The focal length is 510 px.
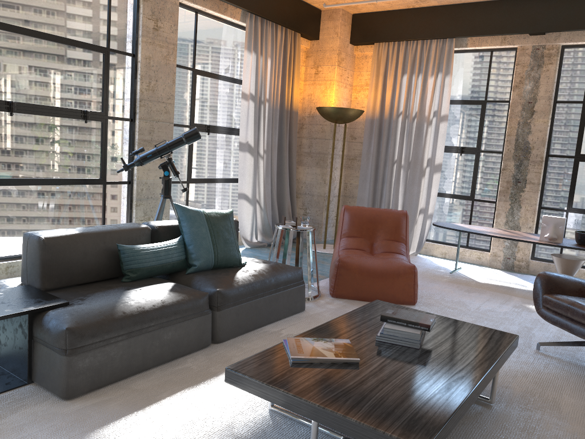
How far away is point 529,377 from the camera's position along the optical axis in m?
3.10

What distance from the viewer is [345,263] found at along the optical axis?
443 cm

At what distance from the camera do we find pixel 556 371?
3.23 meters

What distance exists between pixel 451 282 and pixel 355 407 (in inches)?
145

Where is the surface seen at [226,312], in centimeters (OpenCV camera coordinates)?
(-42, 60, 326)

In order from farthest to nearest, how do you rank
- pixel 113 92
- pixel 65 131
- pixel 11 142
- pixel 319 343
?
pixel 113 92 > pixel 65 131 > pixel 11 142 > pixel 319 343

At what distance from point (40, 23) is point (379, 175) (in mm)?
4398

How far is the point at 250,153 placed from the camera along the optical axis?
6278 mm

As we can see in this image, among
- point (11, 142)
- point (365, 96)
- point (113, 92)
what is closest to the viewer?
point (11, 142)

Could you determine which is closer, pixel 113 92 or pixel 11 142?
pixel 11 142

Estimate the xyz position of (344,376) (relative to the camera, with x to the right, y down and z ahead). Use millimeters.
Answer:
(223, 678, 2190)

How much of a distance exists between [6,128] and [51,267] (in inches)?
72.8

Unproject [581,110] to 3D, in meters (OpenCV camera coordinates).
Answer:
(3.31, -1.24, 5.79)

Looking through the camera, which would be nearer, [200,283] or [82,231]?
[82,231]

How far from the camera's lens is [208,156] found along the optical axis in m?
6.00

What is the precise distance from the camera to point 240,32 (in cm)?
615

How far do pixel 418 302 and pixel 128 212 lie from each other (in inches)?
117

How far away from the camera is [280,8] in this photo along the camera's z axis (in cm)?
626

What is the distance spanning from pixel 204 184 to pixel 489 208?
3591 millimetres

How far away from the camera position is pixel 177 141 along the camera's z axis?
180 inches

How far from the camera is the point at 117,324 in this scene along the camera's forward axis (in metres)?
2.60

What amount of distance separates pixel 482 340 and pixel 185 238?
2001 mm

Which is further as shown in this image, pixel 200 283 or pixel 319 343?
pixel 200 283
